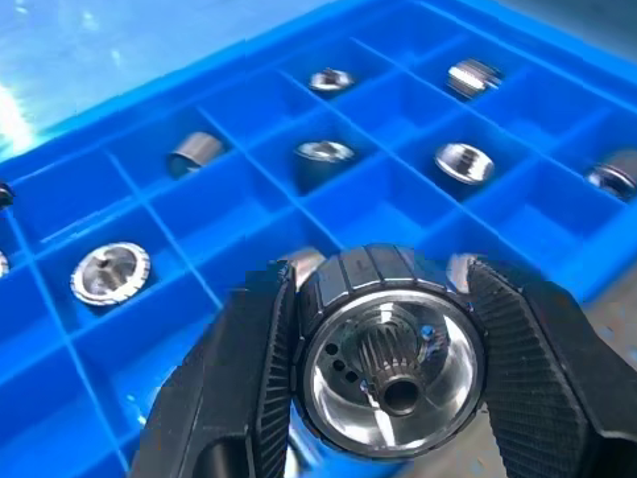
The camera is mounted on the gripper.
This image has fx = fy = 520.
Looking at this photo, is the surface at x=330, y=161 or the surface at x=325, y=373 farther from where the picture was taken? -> The surface at x=330, y=161.
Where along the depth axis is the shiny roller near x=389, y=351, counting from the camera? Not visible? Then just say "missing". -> 8.3 centimetres.
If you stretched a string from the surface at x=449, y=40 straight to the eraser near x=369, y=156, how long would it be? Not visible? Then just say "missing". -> missing
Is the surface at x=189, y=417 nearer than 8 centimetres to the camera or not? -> Yes.
